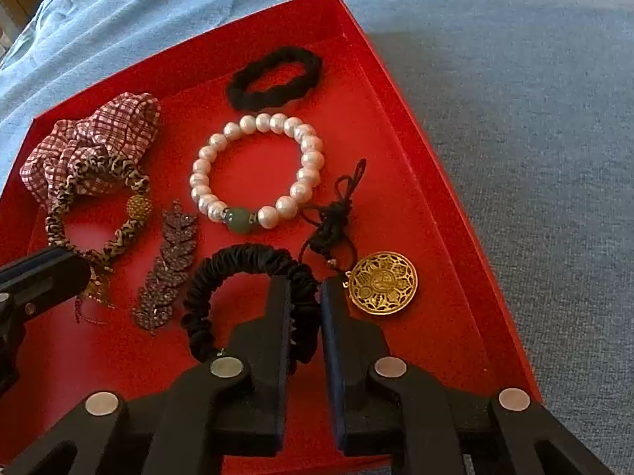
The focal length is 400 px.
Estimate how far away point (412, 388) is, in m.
0.071
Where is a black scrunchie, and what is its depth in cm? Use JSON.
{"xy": [249, 102], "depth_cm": 21.8}
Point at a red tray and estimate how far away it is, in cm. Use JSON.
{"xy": [457, 327], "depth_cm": 12.3}
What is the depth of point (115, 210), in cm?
21.0
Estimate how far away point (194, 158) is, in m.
0.215
